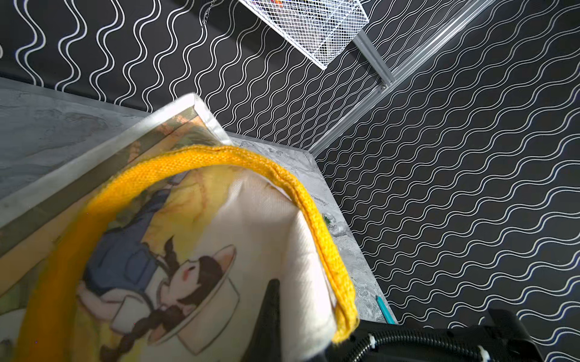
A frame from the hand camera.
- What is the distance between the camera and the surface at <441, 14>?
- around 61.7cm
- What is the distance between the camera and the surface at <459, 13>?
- around 63.0cm
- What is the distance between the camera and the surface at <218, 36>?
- around 40.7cm
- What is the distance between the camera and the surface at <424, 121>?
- around 67.4cm
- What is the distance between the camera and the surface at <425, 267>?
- around 63.1cm
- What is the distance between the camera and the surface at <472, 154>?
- around 58.9cm
